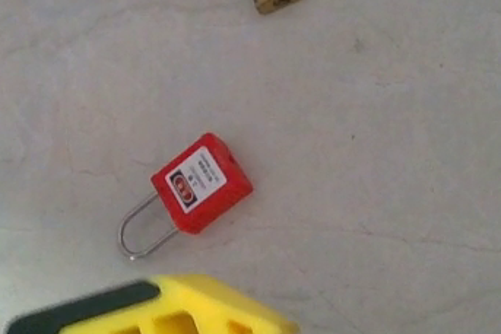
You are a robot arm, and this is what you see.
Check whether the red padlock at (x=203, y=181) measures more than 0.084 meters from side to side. no
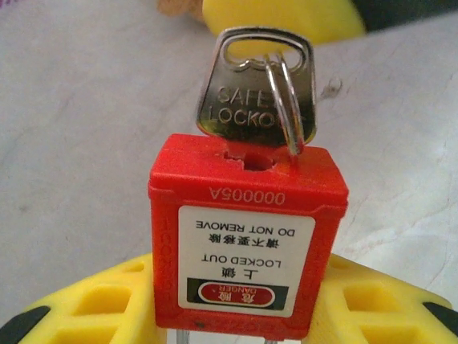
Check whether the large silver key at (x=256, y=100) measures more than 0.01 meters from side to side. yes
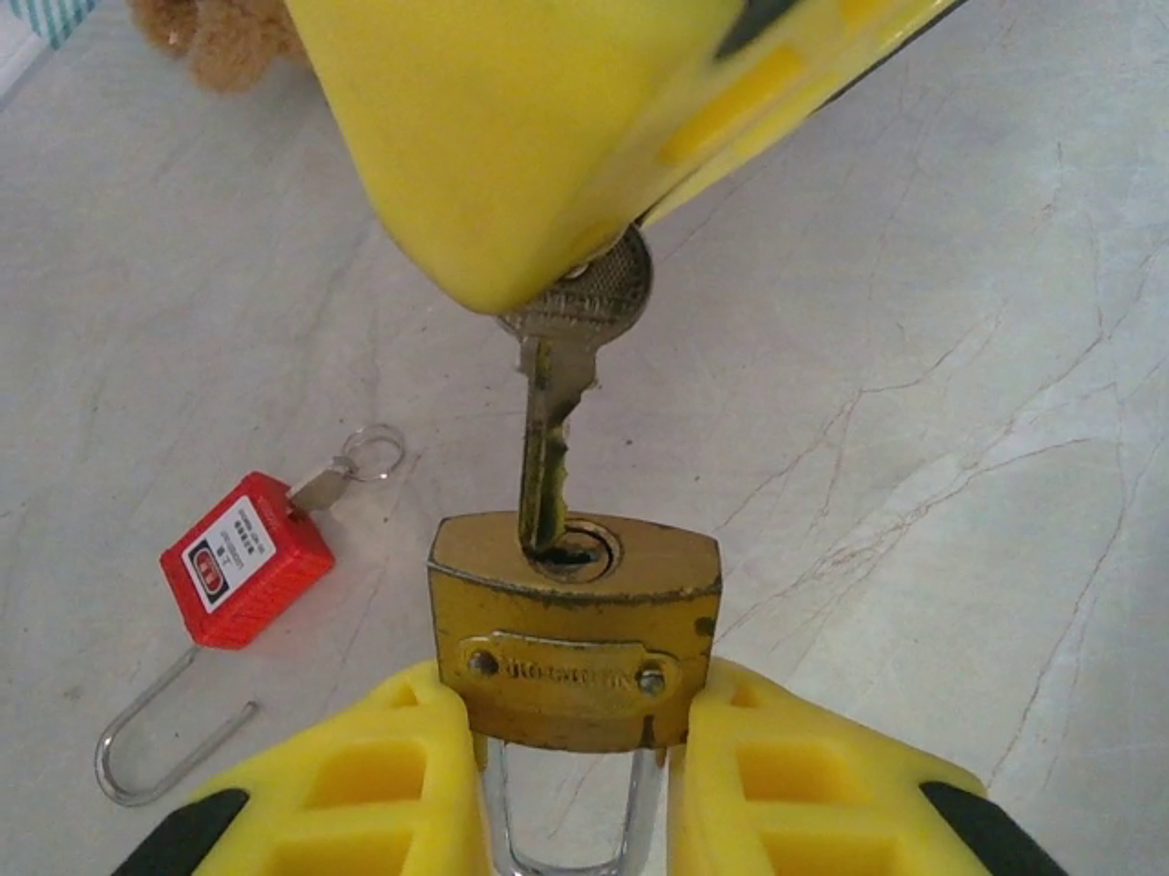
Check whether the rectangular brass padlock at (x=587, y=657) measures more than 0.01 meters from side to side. yes
